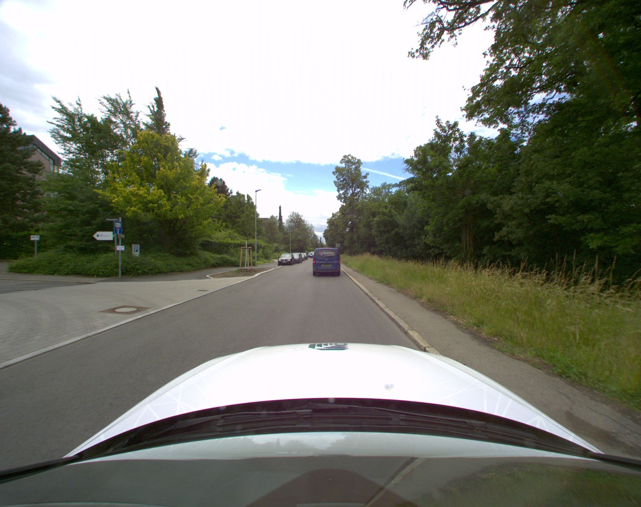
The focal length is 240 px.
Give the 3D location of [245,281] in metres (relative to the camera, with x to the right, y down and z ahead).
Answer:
(-4.42, 1.59, 13.41)

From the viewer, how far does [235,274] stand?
1548cm

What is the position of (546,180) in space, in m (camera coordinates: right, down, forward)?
(7.60, -2.42, 8.22)

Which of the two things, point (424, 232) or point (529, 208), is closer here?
point (529, 208)

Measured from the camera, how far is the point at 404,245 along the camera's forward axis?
29518mm

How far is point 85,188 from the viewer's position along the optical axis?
543 inches

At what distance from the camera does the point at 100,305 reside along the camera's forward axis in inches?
254

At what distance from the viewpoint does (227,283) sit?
12.0 metres

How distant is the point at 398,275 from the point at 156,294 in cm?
913

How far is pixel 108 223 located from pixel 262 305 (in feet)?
43.5

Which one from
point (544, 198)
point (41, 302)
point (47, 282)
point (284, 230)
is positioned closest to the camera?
point (41, 302)

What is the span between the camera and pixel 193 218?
1643 cm

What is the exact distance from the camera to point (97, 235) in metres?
13.0

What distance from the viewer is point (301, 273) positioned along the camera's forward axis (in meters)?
18.2

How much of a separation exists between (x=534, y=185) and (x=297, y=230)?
60379 millimetres

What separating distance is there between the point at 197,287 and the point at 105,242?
8.53 metres

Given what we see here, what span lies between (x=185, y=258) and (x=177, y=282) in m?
8.02

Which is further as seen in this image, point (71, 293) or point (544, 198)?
point (544, 198)

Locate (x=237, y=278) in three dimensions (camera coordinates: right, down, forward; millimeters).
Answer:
(-5157, 1508, 14043)

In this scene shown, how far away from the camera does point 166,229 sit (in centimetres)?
1647

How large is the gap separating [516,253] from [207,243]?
927 inches

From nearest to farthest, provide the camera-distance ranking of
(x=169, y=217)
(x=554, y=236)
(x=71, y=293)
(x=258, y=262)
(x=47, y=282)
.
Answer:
(x=71, y=293)
(x=554, y=236)
(x=47, y=282)
(x=169, y=217)
(x=258, y=262)

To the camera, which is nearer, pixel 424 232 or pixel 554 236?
pixel 554 236
